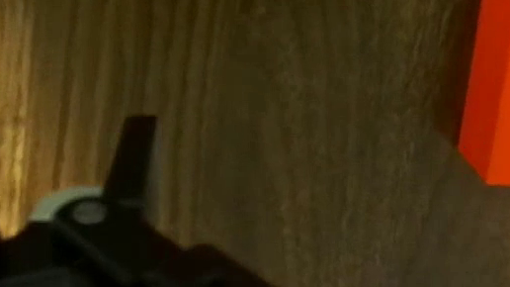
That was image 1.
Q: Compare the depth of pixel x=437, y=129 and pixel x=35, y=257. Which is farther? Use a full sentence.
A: Looking at pixel x=437, y=129 and pixel x=35, y=257, the one further back is pixel x=437, y=129.
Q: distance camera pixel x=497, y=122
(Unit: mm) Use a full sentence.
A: The distance between the lens and pixel x=497, y=122 is 228 millimetres.
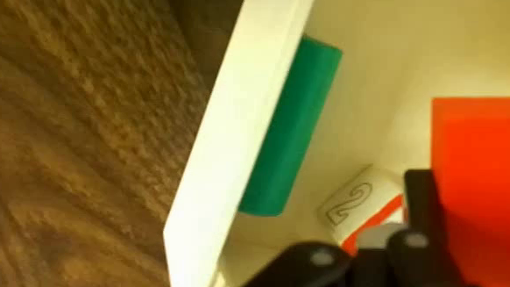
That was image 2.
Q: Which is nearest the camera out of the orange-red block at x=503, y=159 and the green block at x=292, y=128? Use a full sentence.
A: In this photo, of the orange-red block at x=503, y=159 and the green block at x=292, y=128, the one closer to the camera is the orange-red block.
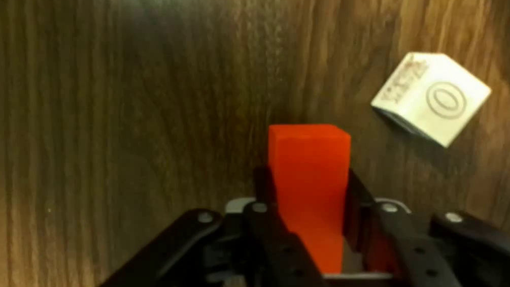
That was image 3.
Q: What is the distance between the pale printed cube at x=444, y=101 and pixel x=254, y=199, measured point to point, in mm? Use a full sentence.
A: From the pale printed cube at x=444, y=101 to pixel x=254, y=199 it is 91 millimetres.
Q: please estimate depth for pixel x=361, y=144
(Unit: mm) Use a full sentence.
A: In camera coordinates, pixel x=361, y=144 has a depth of 193 millimetres.
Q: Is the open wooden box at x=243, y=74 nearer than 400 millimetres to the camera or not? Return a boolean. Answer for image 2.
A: true
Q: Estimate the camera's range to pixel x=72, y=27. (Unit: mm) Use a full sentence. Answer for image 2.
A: Pixel x=72, y=27 appears at a camera distance of 219 millimetres.
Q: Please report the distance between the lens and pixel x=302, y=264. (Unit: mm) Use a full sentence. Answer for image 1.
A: Relative to the camera, pixel x=302, y=264 sits at a depth of 277 millimetres.
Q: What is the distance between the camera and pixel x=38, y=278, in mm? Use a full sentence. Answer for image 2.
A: Measured from the camera, pixel x=38, y=278 is 241 millimetres away.
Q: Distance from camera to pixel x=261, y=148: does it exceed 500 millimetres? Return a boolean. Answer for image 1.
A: false
